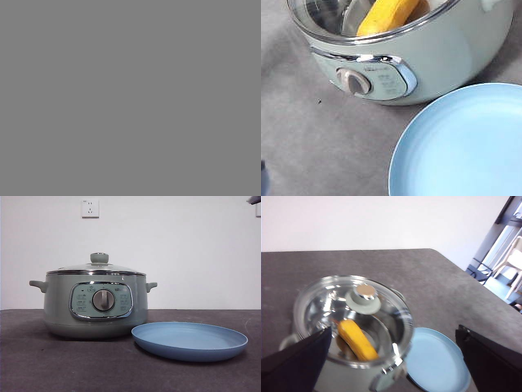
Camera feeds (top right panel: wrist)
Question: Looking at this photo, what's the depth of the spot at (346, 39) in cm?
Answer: 36.8

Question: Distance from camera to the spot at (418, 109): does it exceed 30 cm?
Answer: yes

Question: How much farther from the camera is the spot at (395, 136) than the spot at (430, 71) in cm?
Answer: 6.1

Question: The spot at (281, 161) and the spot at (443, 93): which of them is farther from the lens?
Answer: spot at (281, 161)

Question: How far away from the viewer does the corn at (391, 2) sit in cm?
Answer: 44.4

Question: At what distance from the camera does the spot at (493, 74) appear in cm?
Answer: 44.5

